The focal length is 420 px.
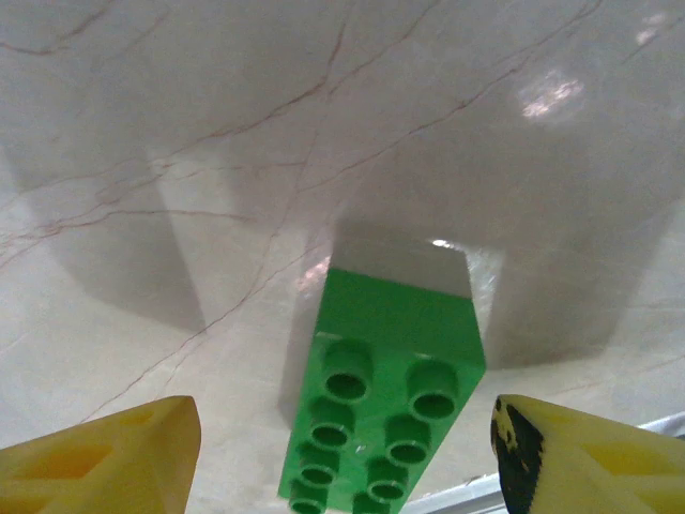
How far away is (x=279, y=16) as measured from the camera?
0.063m

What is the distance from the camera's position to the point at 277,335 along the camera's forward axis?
102mm

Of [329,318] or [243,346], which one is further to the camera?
[243,346]

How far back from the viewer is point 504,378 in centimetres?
10.1

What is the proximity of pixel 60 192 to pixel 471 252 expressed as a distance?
84 mm

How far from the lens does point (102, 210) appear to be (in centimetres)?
8.7

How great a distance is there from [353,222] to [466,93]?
0.099 ft

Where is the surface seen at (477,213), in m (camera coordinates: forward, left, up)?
(0.078, -0.026, 0.008)

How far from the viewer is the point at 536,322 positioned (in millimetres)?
91

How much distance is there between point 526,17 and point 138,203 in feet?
0.249

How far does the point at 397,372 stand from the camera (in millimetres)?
77

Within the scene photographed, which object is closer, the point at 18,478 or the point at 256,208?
the point at 18,478

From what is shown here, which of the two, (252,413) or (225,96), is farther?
(252,413)

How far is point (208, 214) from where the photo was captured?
0.085 m

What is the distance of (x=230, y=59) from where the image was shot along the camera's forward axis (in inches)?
2.66

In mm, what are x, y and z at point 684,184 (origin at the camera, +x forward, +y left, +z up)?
(70, -59, 12)
